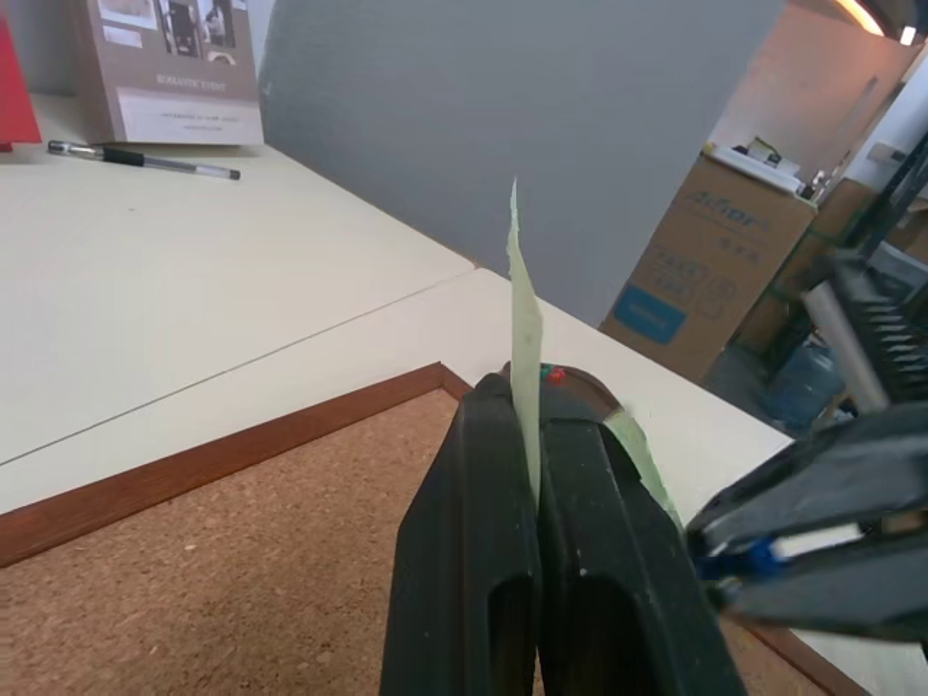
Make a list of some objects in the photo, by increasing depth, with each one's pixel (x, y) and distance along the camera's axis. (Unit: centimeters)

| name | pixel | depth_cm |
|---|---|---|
| cork board | [274, 574] | 19.3 |
| black pen | [106, 154] | 44.9 |

